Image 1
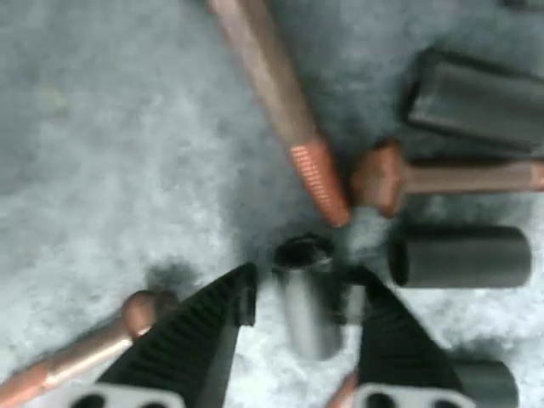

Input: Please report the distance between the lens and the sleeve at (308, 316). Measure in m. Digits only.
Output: 0.114
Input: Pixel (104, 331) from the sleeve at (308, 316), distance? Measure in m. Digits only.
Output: 0.066
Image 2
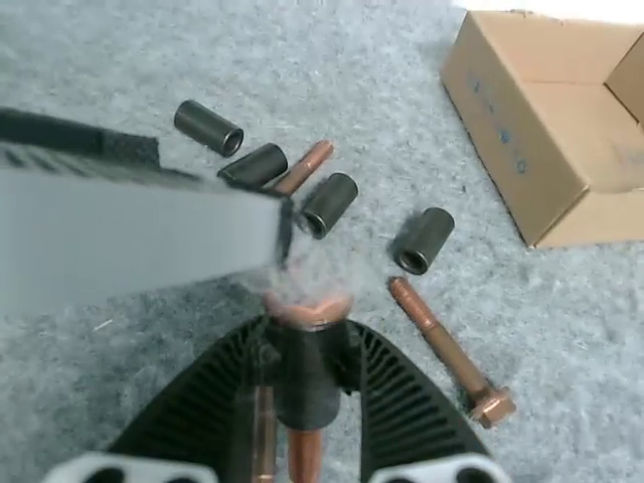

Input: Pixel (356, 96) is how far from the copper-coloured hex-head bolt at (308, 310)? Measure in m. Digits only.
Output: 0.234
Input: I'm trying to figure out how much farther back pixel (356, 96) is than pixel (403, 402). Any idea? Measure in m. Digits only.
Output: 0.211
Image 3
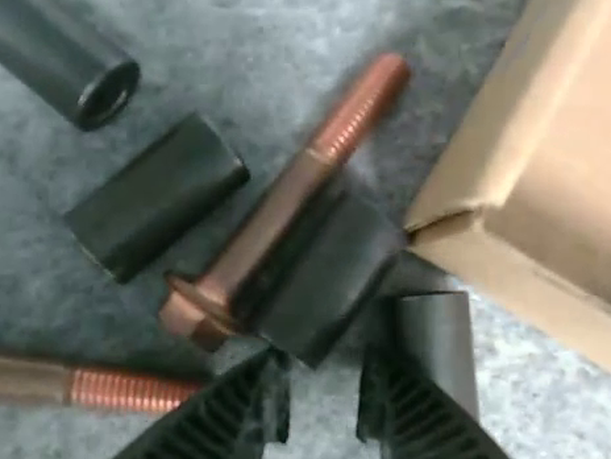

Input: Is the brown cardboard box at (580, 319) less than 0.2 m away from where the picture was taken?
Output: Yes
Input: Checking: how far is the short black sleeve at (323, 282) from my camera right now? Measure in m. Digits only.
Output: 0.119
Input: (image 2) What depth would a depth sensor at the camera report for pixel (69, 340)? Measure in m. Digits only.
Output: 0.176
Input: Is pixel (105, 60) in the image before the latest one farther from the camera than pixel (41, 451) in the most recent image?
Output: Yes
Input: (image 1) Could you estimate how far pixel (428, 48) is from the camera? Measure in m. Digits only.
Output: 0.100
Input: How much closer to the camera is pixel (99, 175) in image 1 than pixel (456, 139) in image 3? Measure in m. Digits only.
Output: 0.020
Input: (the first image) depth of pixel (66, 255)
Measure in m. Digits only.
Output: 0.118
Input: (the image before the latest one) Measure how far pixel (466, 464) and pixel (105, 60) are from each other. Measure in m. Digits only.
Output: 0.296
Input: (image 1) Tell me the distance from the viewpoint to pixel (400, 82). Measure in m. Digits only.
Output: 0.103
